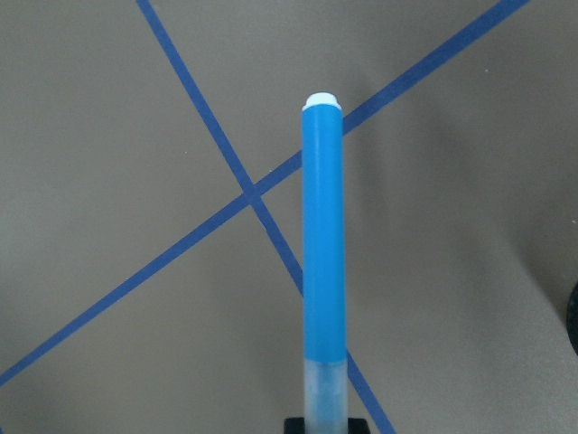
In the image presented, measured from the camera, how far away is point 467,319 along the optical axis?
0.845ft

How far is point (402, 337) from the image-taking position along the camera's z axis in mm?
274

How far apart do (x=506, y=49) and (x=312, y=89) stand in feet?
0.392

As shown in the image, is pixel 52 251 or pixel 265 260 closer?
pixel 265 260

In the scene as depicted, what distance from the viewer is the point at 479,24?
24.6cm

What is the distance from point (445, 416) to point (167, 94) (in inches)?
12.17

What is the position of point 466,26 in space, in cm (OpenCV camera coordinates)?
(10.6, -11.3, 24.8)

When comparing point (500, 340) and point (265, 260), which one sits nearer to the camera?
point (500, 340)

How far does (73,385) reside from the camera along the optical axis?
403mm

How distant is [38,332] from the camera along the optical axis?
41.9 cm

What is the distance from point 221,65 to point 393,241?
18.2 centimetres

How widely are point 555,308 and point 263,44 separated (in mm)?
254

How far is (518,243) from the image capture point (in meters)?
0.244

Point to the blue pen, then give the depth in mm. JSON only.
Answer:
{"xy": [322, 254], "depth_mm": 146}

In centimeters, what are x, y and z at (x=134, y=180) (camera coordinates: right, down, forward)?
(-13.2, -3.0, 35.6)

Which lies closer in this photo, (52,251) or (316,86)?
(316,86)

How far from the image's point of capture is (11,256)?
428 millimetres

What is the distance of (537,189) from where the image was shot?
23.9cm
